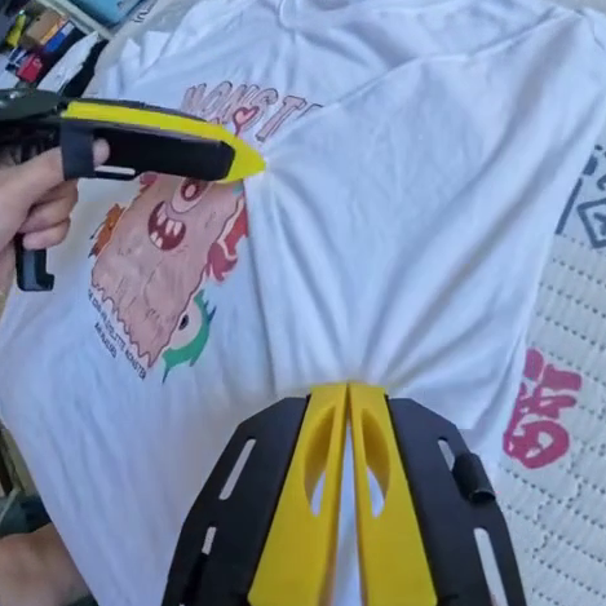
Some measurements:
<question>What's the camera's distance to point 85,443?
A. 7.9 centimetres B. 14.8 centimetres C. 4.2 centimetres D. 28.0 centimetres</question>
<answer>D. 28.0 centimetres</answer>
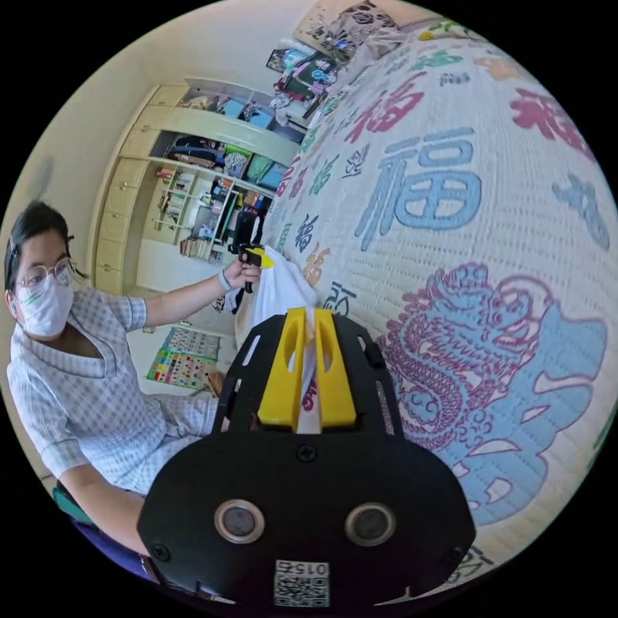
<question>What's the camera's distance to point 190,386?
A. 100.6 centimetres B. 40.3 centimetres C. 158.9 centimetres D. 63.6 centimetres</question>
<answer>C. 158.9 centimetres</answer>
